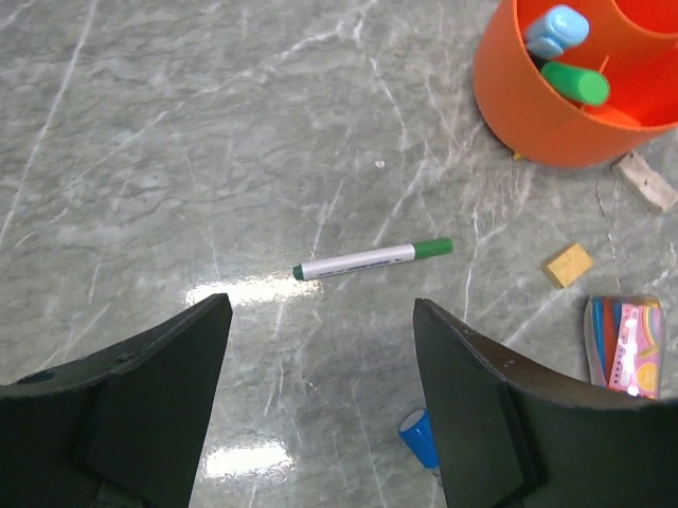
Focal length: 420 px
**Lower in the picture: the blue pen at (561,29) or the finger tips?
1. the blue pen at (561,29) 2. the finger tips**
2.

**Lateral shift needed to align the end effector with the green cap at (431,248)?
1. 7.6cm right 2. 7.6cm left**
1.

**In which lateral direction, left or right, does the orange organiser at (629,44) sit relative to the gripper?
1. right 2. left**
1.

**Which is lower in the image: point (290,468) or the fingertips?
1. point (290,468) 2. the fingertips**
1.

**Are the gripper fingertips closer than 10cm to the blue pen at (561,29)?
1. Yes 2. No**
2.

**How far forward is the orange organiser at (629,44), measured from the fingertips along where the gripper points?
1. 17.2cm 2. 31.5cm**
1.

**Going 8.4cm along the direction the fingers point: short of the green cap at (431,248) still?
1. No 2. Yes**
2.

